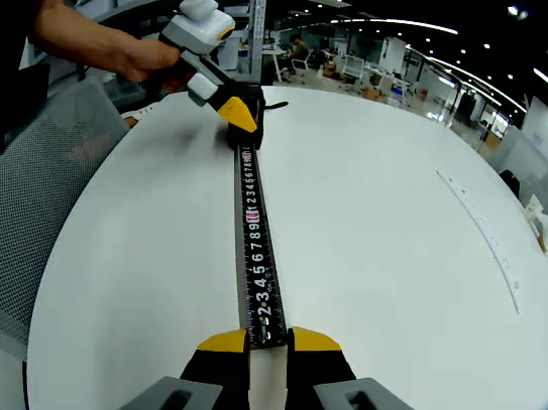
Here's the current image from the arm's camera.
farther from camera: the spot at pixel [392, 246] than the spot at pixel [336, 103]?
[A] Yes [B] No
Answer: [B] No
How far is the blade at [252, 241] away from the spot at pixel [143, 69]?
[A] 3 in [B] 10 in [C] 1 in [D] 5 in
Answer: [B] 10 in
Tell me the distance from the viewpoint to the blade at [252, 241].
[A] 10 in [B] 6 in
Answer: [B] 6 in
